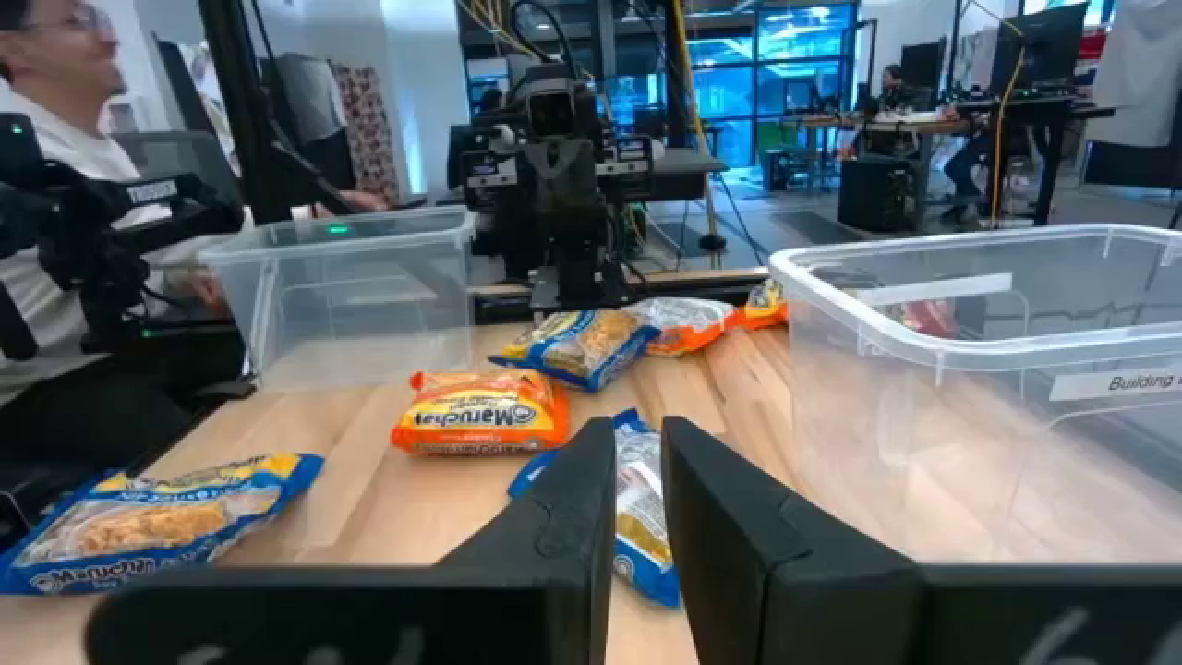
### Work out the camera-relative left/right, up/down and forward/back move that takes the blue packet @ (133, 527) to the spot where the bin @ (346, 287) is.
[A] left by 0.058 metres, up by 0.157 metres, forward by 0.175 metres
[B] right by 0.058 metres, up by 0.157 metres, forward by 0.175 metres
[C] left by 0.058 metres, down by 0.157 metres, forward by 0.175 metres
[D] right by 0.058 metres, down by 0.157 metres, forward by 0.175 metres
[B] right by 0.058 metres, up by 0.157 metres, forward by 0.175 metres

### Given a maximum jaw aperture of 0.5 metres, is the bin @ (346, 287) narrow enough to be grasped between the jaws?
[A] No
[B] Yes
[B] Yes

